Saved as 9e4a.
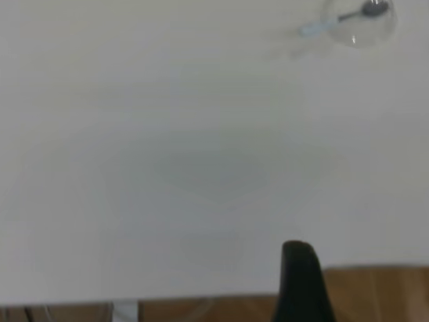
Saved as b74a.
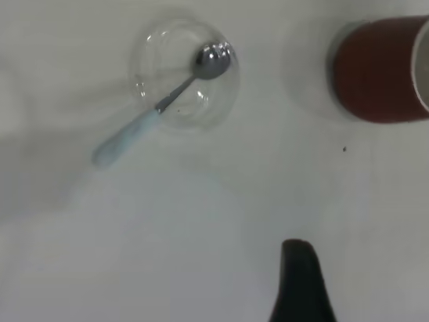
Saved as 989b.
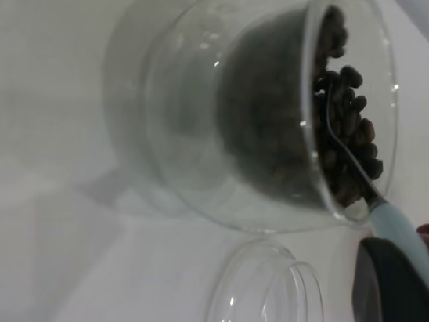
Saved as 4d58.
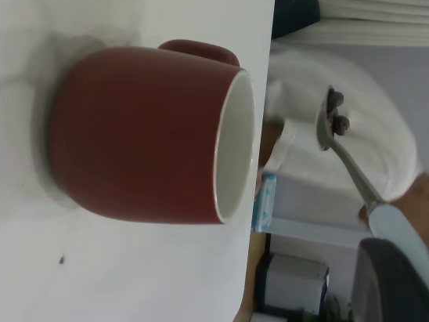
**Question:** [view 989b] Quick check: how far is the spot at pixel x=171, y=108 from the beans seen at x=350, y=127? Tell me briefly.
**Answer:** Around 8.0 cm, point to point.

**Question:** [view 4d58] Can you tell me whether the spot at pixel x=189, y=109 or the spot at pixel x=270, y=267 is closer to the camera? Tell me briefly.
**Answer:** Looks like the spot at pixel x=189, y=109.

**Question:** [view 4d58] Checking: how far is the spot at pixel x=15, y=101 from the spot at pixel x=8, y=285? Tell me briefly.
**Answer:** About 8.6 cm.

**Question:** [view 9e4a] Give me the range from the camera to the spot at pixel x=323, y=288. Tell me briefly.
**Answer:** 9.7 cm from the camera.

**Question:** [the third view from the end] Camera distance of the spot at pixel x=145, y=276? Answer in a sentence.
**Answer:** The spot at pixel x=145, y=276 sits about 38.0 cm away.

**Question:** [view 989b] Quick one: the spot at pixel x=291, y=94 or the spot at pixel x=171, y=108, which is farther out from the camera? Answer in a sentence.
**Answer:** The spot at pixel x=171, y=108 is the more distant one.

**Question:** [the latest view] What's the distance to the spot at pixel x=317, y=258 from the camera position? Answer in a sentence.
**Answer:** The depth is 366.9 cm.

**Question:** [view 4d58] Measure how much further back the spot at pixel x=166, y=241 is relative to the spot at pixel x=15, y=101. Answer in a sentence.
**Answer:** It's 20.0 cm farther away.

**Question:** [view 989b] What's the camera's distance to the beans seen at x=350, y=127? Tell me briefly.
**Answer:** 16.7 cm from the camera.

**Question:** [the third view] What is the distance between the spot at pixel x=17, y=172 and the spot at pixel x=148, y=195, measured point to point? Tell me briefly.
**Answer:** Best guess: 5.8 cm.

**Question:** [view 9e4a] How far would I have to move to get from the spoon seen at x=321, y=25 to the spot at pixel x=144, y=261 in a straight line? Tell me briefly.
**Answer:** Just about 34.1 cm.

